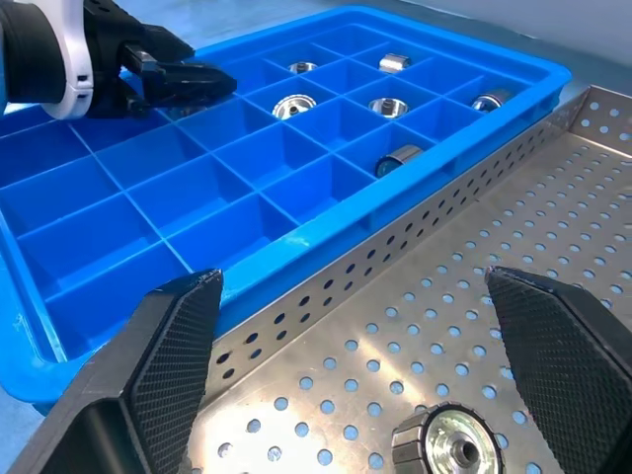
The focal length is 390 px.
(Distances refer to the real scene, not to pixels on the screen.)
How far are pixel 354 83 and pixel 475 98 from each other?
4.28 inches

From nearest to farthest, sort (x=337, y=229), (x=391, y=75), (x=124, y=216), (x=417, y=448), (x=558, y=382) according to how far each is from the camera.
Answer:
(x=558, y=382)
(x=417, y=448)
(x=337, y=229)
(x=124, y=216)
(x=391, y=75)

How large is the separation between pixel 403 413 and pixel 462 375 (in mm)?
37

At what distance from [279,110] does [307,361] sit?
20.1 cm

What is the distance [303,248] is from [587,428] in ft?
0.39

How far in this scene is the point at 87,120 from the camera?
0.878 ft

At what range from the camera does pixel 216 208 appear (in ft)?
0.88

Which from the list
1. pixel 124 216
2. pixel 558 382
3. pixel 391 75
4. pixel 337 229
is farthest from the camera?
pixel 391 75

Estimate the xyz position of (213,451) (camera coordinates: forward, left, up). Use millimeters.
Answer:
(168, 41, -94)

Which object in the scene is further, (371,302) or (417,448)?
(371,302)

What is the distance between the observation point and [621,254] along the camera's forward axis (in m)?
0.25

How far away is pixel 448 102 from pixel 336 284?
0.595ft

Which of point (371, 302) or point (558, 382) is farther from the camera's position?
point (371, 302)

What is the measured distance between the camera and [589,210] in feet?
0.91

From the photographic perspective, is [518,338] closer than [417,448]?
Yes

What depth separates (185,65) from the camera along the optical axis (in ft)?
0.86

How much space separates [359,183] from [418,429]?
14.7 cm

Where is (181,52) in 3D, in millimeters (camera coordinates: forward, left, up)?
(274, 90, 128)

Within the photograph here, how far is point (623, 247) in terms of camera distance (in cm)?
25.4

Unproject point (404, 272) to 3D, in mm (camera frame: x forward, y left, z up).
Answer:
(238, -58, -23)

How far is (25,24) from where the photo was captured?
7.80 inches

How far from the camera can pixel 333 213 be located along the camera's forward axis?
18.7cm

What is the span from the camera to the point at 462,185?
248mm
